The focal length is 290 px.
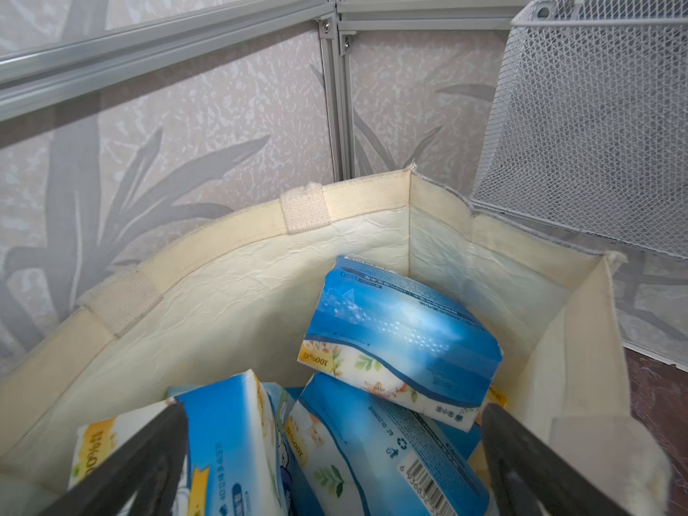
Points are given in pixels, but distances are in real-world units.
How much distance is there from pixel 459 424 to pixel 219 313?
0.706ft

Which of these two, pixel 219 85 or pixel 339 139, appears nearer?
pixel 219 85

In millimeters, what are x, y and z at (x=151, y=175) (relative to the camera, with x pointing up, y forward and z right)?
(86, 316, -214)

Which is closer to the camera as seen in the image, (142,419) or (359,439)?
(142,419)

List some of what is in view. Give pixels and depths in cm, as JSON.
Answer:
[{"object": "top pack", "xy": [400, 331], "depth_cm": 20.2}]

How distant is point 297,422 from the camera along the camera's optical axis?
0.701 ft

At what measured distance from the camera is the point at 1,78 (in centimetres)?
18.4

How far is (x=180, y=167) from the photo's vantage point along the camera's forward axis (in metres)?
0.341

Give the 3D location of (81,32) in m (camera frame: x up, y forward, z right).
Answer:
(0.176, 0.234, -0.219)

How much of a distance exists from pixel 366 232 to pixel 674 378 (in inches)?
18.72

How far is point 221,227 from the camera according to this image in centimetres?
24.1

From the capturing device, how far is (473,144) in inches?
17.56

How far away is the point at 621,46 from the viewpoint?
265 mm

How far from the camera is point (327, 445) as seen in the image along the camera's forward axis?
0.657 ft

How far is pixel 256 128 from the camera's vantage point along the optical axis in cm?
41.1

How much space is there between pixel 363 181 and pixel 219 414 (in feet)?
0.606

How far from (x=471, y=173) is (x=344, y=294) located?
14.69 inches

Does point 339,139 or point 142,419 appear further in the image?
point 339,139
